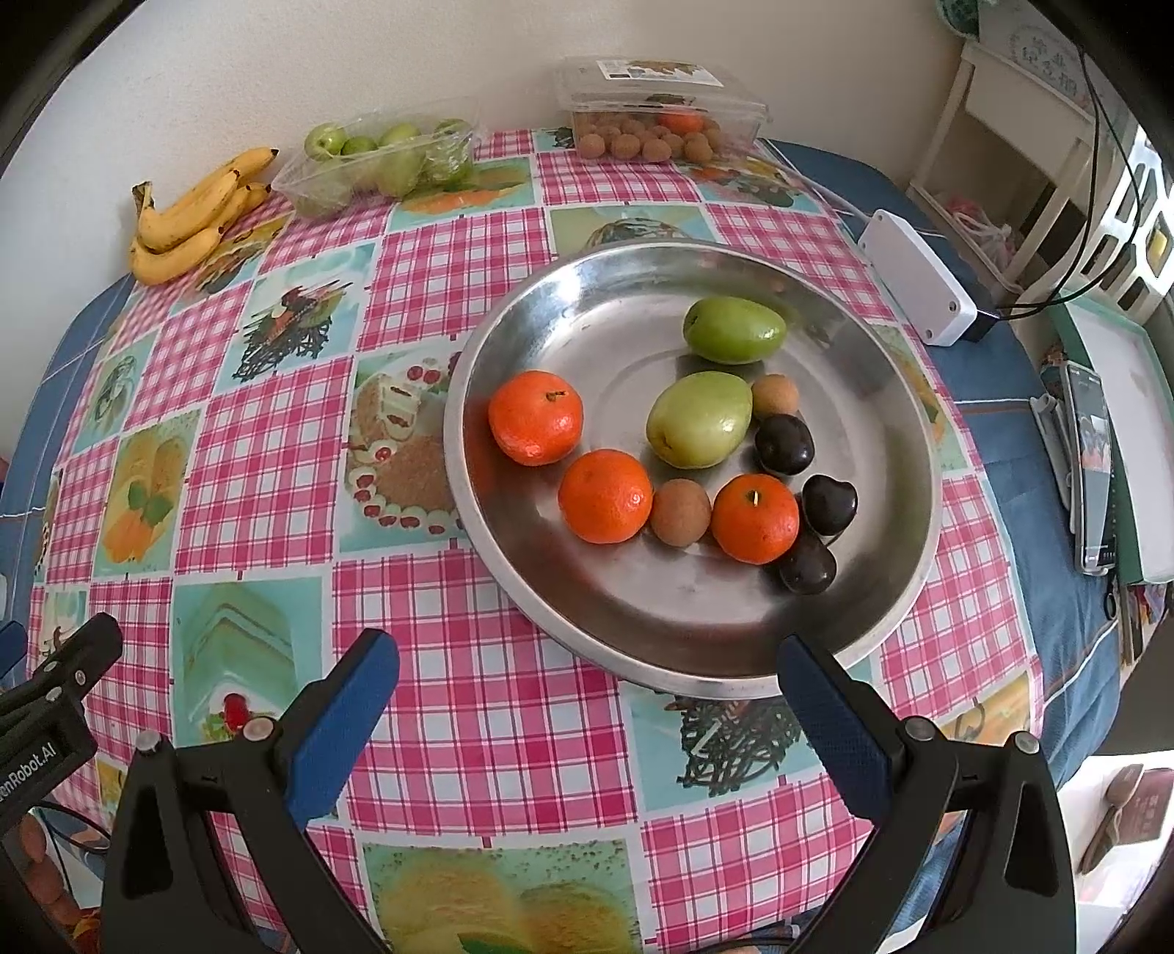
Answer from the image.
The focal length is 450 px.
A gripper closing on the brown fruit at 679,521 needs an opening of about 23 millimeters.
The brown fruit at 679,521 is at a depth of 169 millimeters.
A straight line from the brown fruit at 679,521 to the steel bowl at 690,621 would be 41 millimeters long.
